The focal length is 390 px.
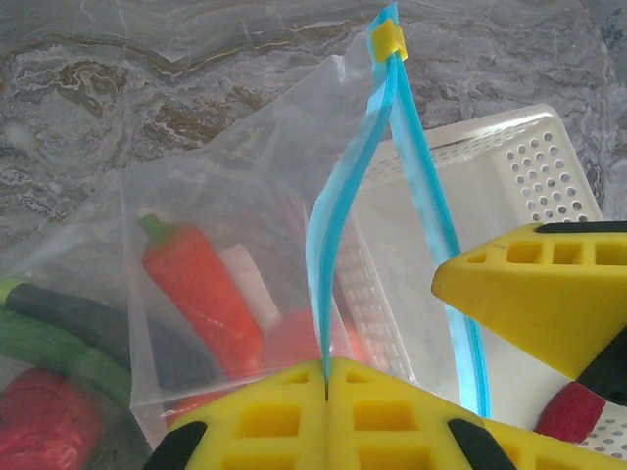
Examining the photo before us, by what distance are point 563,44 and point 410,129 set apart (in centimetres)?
54.8

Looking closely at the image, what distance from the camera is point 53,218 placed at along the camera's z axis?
28.2 cm

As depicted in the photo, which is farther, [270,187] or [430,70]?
[430,70]

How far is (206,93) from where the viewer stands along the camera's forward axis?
0.342 meters

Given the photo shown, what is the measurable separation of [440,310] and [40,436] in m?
0.320

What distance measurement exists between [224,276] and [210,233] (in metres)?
0.044

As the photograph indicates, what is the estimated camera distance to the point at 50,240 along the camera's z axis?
279 millimetres

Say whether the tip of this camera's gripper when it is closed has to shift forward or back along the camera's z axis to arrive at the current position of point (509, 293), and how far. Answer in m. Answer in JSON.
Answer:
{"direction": "forward", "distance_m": 0.031}

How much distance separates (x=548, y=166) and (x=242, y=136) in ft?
0.995

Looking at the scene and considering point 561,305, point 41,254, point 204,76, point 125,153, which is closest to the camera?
point 561,305

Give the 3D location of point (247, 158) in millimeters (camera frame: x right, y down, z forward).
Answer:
(-62, -67, 334)

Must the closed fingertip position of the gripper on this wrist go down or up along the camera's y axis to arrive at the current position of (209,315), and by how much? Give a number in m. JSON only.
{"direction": "down", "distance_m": 0.021}

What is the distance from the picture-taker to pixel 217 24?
0.358 metres

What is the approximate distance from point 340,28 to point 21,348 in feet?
1.297

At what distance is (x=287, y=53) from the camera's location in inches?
14.88

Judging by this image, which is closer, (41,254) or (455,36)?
(41,254)

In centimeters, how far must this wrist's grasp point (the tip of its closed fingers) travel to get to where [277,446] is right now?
3.5

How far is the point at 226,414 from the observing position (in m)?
0.066

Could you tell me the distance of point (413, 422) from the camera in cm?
6.5

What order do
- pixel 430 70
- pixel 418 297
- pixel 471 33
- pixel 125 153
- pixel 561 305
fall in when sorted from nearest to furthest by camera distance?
pixel 561 305, pixel 125 153, pixel 418 297, pixel 430 70, pixel 471 33

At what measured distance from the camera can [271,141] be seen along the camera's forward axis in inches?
13.45

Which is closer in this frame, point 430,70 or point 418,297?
point 418,297

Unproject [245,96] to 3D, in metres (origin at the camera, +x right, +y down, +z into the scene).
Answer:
(-0.067, -0.128, 0.354)

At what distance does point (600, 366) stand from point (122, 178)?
0.318m

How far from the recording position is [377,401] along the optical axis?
0.071 meters

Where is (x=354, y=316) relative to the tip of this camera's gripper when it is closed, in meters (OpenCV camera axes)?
(0.030, 0.036, 0.242)

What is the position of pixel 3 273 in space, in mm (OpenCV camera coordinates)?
(-220, 27, 265)
